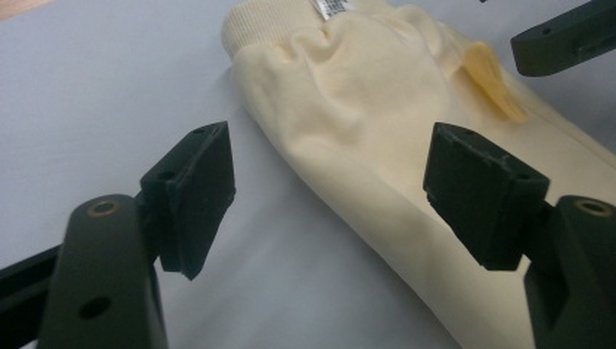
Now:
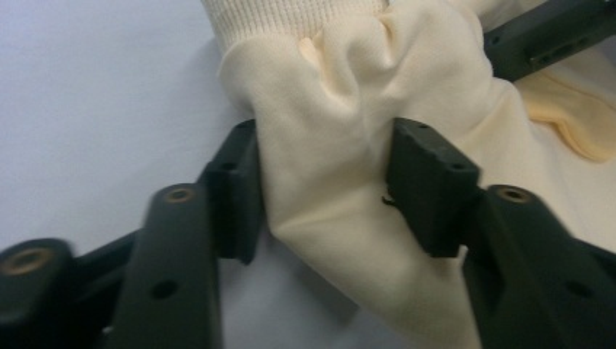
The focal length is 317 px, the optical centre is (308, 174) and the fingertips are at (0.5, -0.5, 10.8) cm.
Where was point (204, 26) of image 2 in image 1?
[224, 58]
